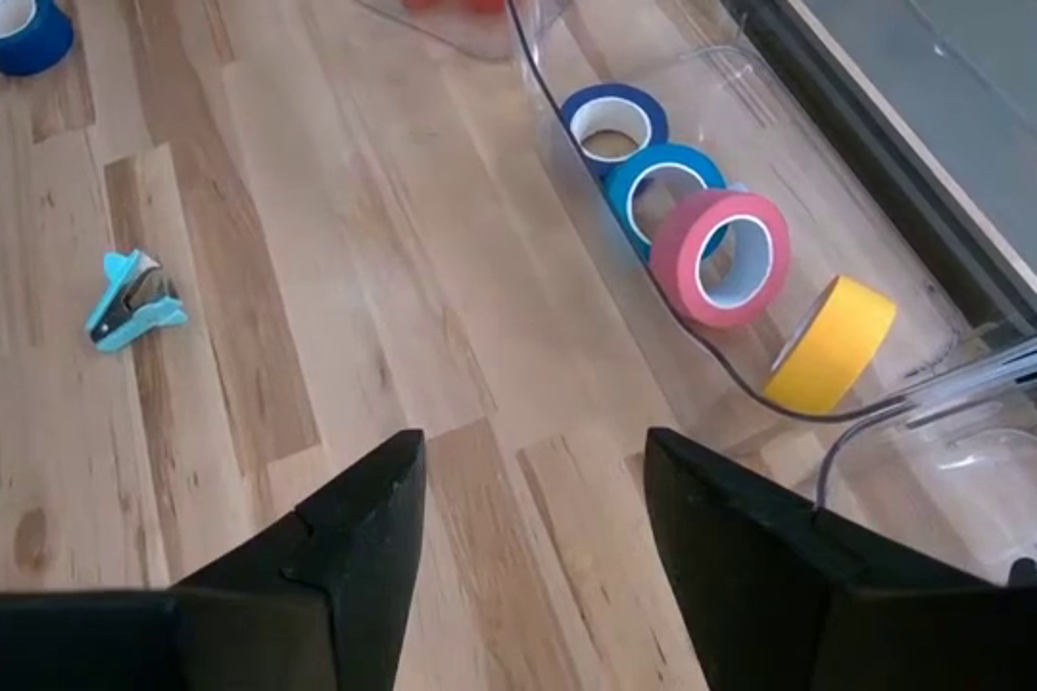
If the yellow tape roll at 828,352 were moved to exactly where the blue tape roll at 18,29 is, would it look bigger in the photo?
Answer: no
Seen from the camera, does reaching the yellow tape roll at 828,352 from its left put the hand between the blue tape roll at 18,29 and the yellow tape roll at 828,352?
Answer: yes
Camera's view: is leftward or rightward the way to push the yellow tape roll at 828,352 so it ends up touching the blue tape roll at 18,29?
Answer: leftward
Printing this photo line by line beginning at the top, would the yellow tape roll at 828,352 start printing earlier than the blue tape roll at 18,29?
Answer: no
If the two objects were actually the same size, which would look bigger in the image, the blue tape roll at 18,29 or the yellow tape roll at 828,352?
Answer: the yellow tape roll
